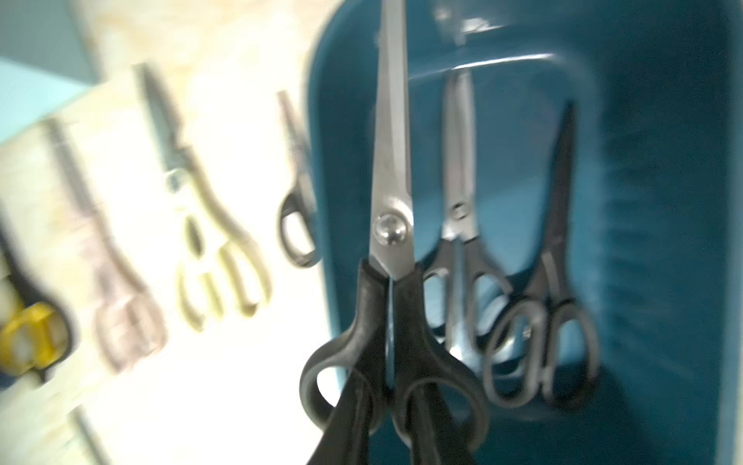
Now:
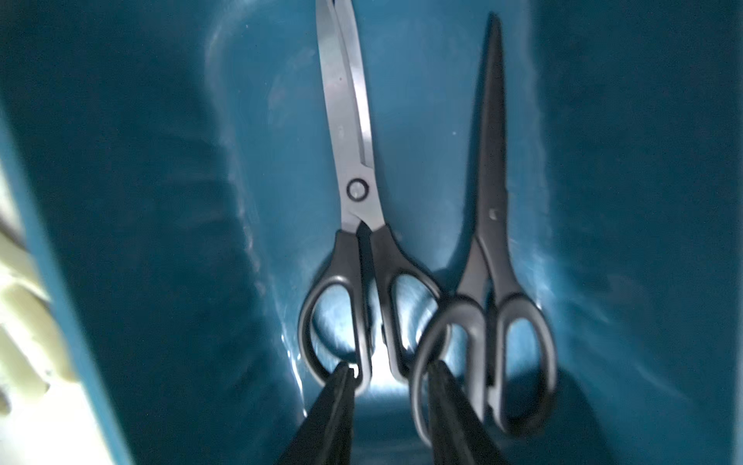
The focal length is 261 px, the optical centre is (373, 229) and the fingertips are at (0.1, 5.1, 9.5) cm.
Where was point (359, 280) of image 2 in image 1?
[452, 274]
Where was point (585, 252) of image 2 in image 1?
[629, 274]
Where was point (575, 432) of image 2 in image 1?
[609, 412]
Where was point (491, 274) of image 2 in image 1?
[549, 284]
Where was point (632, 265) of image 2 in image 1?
[662, 288]
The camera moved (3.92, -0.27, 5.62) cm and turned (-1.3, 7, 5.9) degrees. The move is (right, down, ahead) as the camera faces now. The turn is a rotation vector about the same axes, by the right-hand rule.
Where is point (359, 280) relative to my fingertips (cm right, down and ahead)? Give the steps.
Match in image 1: (452, 274)
Lens distortion: small
With the camera's turn undone = (452, 274) rotated by (1.3, -7, -5.9) degrees = (422, 260)
Shift in x = 422 - 359 = 63 px
Pixels from centre = 422 - 373 = 49 px
Depth = (focal length * move right - pixels from centre * move ahead) / shift = (261 * 3.92 - 49 * 5.62) / 63 = (1023.12 - 275.38) / 63 = 747.74 / 63 = 11.9 cm
Right of the camera = (x - centre x) * depth / focal length = (359 - 373) * 11.9 / 261 = -0.6 cm
Down from the camera = (y - centre y) * depth / focal length = (280 - 229) * 11.9 / 261 = 2.3 cm
Offset = (right, down, depth) - fingertips = (-0.6, 2.3, 11.9) - (0.1, 5.1, 9.5) = (-0.7, -2.8, 2.4) cm
If I closed now, would that point be between the fingertips? no
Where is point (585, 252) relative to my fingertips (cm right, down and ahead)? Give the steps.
Match in image 1: (629, 274)
Lens distortion: small, but non-square pixels can throw off triangulation
Depth by eye ~ 10.5 cm
Right of the camera = (x - centre x) * depth / focal length = (585 - 373) * 10.5 / 261 = 8.5 cm
Down from the camera = (y - centre y) * depth / focal length = (252 - 229) * 10.5 / 261 = 0.9 cm
Offset = (right, down, depth) - fingertips = (8.5, 0.9, 10.5) - (0.1, 5.1, 9.5) = (8.4, -4.2, 1.0) cm
If I closed now, would that point be between the fingertips? no
